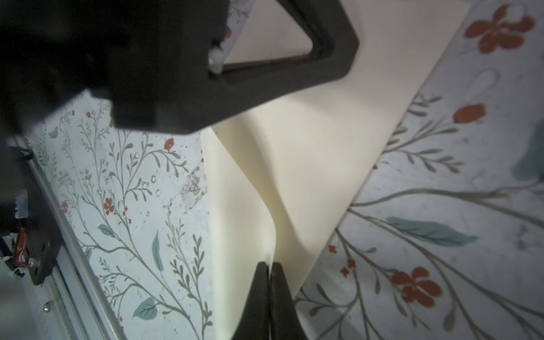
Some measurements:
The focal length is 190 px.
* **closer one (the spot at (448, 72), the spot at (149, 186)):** The spot at (448, 72).
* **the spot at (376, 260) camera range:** 3.3 in.
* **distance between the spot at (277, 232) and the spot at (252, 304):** 1.5 in.
